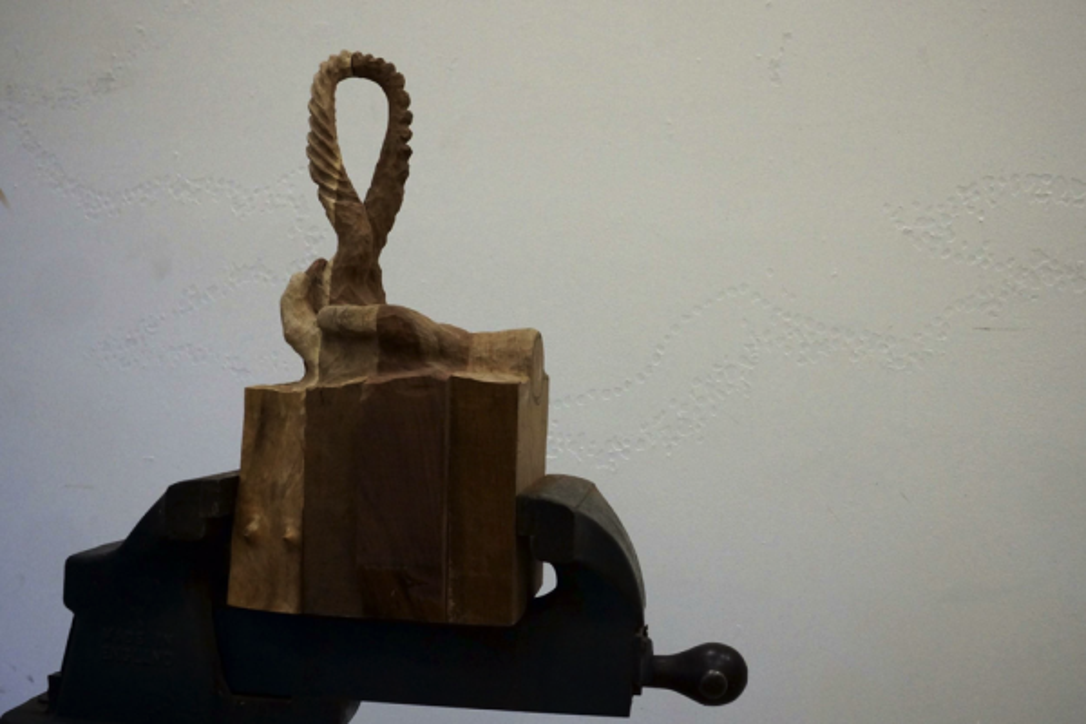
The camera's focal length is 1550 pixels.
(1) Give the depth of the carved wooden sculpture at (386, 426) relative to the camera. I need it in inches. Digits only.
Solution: 34.9
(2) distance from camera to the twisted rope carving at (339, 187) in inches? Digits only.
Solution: 39.6
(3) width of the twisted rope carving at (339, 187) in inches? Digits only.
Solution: 2.4
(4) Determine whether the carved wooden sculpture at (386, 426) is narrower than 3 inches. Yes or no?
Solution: no
